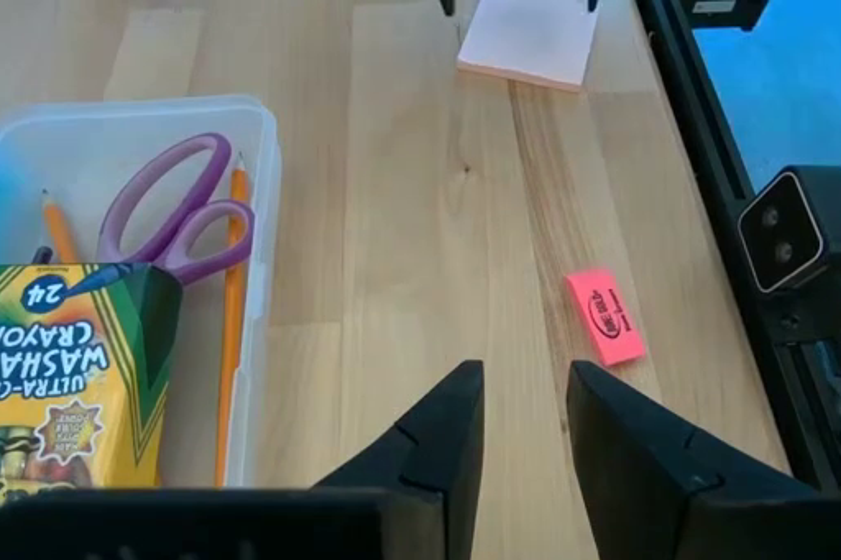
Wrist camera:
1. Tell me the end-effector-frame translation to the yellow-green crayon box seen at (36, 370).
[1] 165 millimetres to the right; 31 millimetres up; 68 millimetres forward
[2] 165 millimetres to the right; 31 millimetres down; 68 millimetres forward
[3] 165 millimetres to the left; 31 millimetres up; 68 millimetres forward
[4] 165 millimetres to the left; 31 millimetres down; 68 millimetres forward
[4] 165 millimetres to the left; 31 millimetres down; 68 millimetres forward
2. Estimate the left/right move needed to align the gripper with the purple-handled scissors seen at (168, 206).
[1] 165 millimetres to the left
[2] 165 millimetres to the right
[1] 165 millimetres to the left
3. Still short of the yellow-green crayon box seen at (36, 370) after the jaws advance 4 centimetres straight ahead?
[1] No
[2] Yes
[2] Yes
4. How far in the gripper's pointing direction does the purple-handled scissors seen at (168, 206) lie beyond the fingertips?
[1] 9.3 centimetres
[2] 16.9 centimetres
[2] 16.9 centimetres
